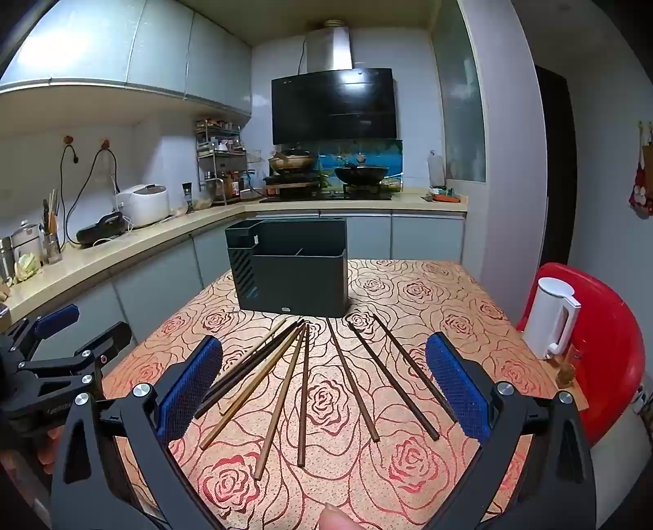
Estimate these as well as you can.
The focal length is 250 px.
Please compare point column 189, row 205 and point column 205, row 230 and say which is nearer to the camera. point column 205, row 230
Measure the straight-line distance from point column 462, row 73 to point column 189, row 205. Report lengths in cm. 164.2
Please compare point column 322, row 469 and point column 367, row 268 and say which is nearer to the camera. point column 322, row 469
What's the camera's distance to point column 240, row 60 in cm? 132.5
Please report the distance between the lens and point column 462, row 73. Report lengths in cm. 82.6
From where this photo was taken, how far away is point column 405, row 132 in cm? 147.5
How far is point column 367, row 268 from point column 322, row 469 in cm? 51.3
